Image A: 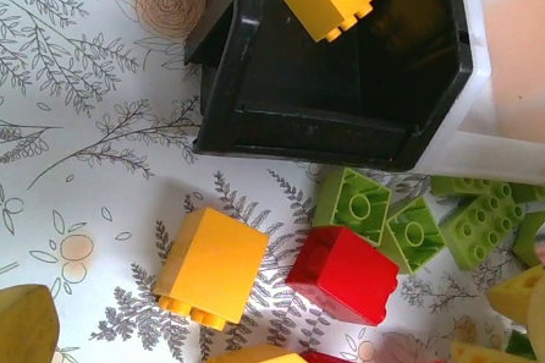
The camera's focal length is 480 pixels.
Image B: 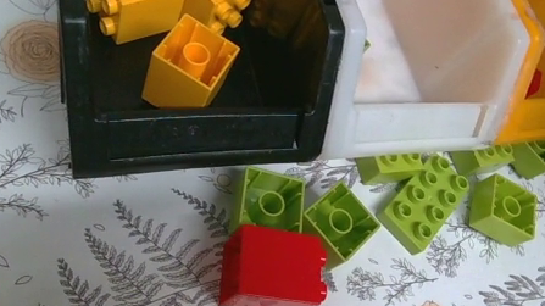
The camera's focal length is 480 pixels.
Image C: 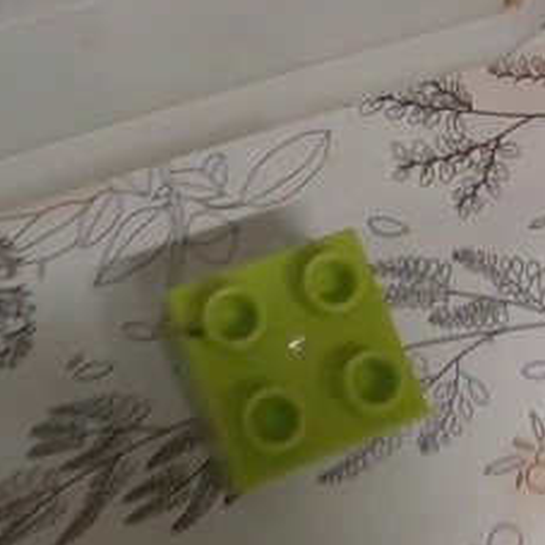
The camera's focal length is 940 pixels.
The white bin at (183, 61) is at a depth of 5 inches.
